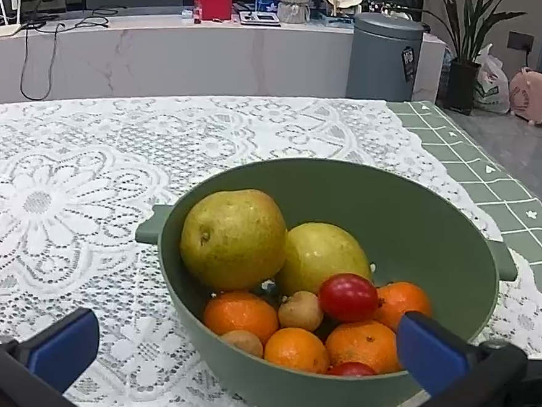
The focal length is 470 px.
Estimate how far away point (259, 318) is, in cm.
25.8
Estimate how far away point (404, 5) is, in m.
1.839
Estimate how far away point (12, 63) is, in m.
1.528
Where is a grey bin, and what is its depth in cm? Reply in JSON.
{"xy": [385, 42], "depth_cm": 143.4}
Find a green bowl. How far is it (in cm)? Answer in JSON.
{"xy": [416, 237], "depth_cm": 31.6}
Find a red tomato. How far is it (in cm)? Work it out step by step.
Location: (347, 296)
Opposite edges: (318, 297), (377, 297)
Size in the image = 377 - 318 = 59 px
Physical size ≈ 3.5 cm
Depth = focal length · physical size / size in the image = 470 · 3.5 / 59 = 27.9 cm
